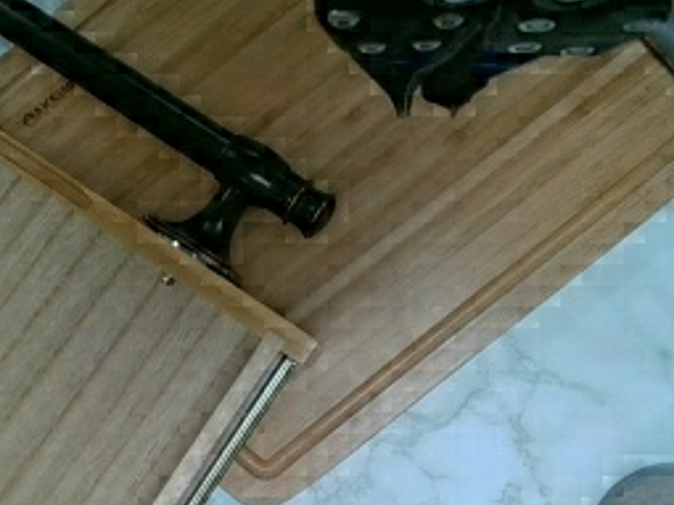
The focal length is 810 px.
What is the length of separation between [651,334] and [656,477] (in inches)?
2.81

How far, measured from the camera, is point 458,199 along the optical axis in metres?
0.441

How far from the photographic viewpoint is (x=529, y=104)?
0.446 m

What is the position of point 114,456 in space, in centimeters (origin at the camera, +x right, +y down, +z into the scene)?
(-11.6, 10.7, 41.8)

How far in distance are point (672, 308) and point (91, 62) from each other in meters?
0.319

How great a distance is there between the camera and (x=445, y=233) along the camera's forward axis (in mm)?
439

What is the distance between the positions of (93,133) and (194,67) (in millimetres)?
67

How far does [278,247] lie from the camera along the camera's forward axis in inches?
17.27

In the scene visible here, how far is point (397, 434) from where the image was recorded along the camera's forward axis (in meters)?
0.433

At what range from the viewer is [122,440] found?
1.375 feet

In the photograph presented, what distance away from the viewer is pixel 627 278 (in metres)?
0.440

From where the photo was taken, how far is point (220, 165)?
379 millimetres

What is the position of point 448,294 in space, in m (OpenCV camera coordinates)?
(0.058, 0.022, 0.436)

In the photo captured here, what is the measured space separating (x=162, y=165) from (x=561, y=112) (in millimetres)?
216

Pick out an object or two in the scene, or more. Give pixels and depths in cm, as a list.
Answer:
- black bar handle (91, 72): 38.6 cm
